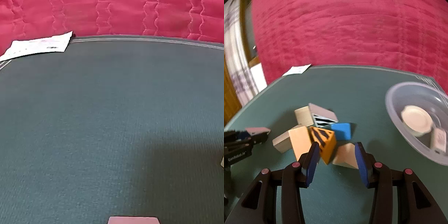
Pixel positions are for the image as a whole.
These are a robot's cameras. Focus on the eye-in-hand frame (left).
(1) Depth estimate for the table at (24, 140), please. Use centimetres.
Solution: 20.2 cm.
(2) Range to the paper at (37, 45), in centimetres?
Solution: 44.5 cm.
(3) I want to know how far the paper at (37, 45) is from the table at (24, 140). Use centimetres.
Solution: 30.5 cm.
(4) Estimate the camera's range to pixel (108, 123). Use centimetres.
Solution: 21.3 cm.
